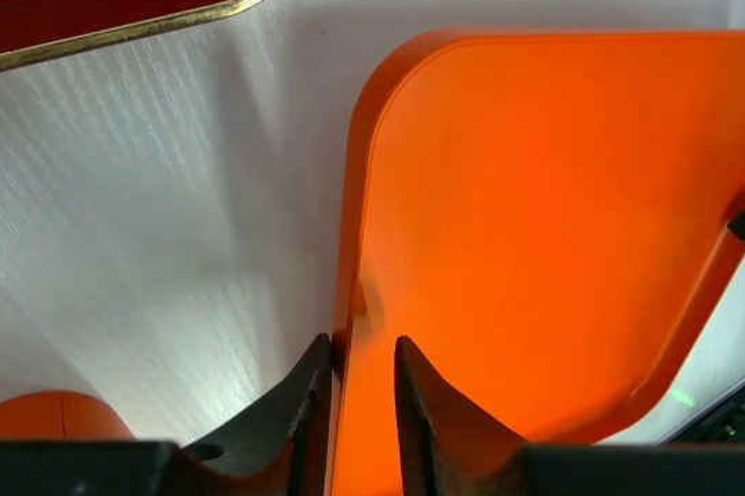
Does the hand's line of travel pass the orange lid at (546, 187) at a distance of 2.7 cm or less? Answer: no
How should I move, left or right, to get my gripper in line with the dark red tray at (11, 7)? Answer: left
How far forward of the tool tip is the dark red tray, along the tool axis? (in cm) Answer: 2.2 cm
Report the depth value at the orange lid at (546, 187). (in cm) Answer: 16.7 cm
